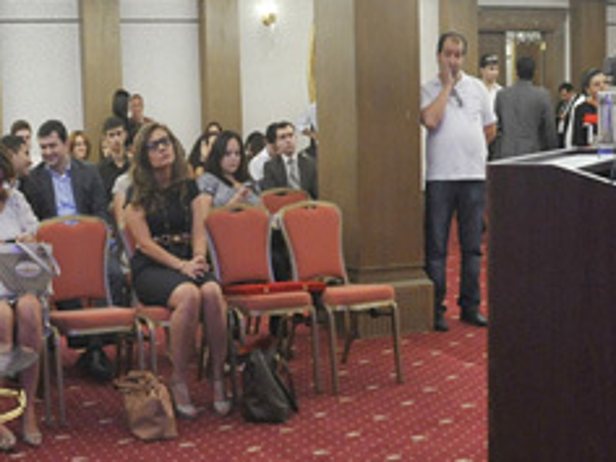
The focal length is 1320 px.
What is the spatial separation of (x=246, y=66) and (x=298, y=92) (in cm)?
76

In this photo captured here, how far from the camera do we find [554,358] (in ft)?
7.79

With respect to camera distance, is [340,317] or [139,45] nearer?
[340,317]

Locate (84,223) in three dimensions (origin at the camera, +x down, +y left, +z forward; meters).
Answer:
(-0.03, 1.08, 6.42)

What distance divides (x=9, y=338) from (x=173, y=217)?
1.20 metres

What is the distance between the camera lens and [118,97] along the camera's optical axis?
1246 centimetres

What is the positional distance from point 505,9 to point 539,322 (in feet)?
54.5

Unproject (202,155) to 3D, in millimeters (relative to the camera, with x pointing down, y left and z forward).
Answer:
(-422, 598, 7544)

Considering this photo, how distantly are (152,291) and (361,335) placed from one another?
2.04 metres

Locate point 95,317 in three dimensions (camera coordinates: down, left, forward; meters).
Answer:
(0.40, 1.00, 6.18)

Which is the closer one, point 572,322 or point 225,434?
point 572,322

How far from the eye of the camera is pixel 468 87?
27.1 ft

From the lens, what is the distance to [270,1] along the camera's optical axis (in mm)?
16645

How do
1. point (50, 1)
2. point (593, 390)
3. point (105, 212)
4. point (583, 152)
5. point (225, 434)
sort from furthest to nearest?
point (50, 1) → point (105, 212) → point (225, 434) → point (583, 152) → point (593, 390)

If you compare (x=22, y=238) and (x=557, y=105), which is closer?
(x=22, y=238)

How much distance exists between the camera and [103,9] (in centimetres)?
1565

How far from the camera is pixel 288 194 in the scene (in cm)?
855

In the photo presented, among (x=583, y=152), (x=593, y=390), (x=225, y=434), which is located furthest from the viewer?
(x=225, y=434)

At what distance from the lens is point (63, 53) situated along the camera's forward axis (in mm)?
15808

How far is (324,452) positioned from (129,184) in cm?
283

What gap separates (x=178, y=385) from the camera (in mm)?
6183

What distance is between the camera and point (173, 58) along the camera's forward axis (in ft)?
53.6

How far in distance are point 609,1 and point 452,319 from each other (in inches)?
466
